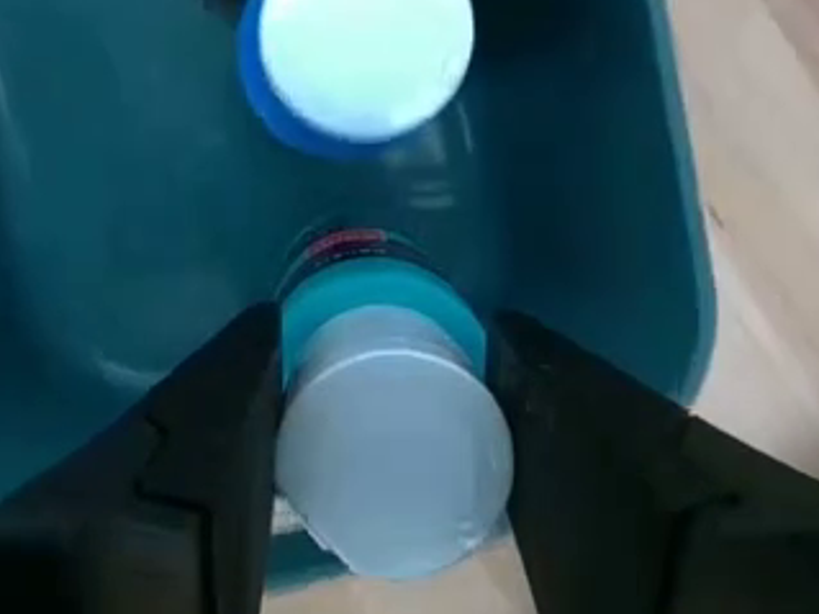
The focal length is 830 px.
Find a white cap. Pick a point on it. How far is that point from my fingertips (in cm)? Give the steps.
Where the fingertips would meet: pixel (389, 341), depth ≈ 10.9 cm
White cap: pixel (396, 448), depth ≈ 8.9 cm
Ahead = object depth - fingertip depth = 8.9 - 10.9 = -2.0 cm
Right of the fingertips ≈ -0.1 cm
Down from the fingertips ≈ 0.8 cm
Distance = √(ahead² + right² + down²) = √((-2.0)² + (-0.1)² + 0.8²) = 2.2 cm
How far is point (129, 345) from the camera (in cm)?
20.8
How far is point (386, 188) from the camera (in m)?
0.21
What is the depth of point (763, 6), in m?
0.21
